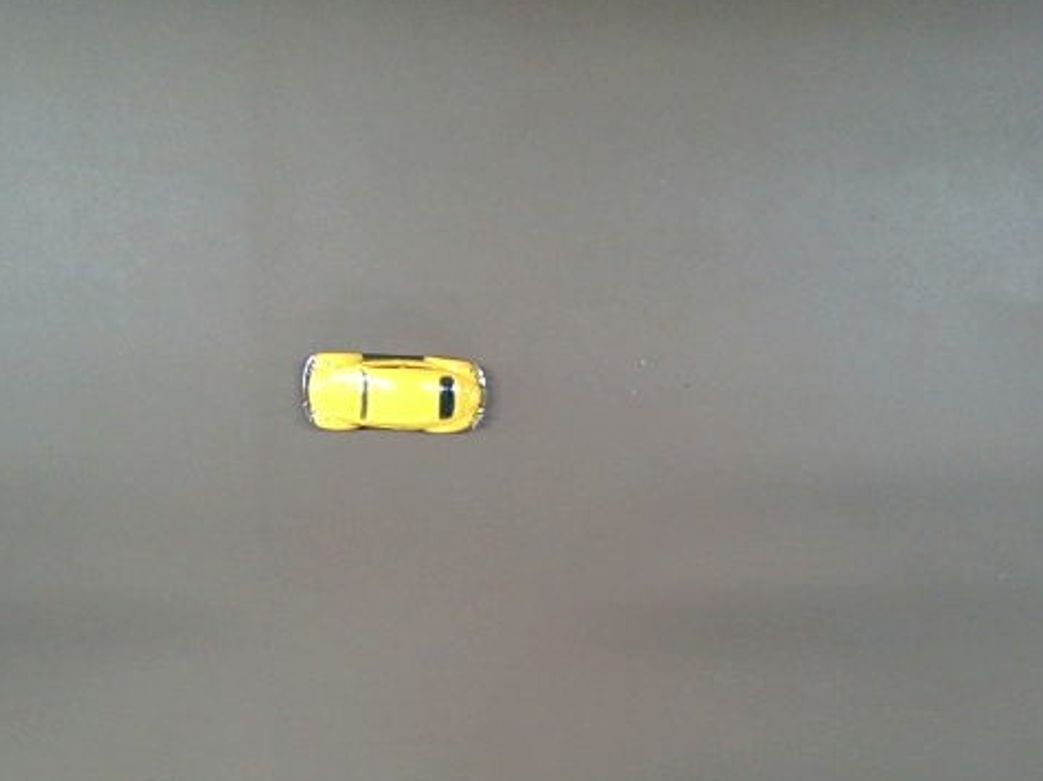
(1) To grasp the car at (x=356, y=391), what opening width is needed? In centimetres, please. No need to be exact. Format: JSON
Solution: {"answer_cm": 4}
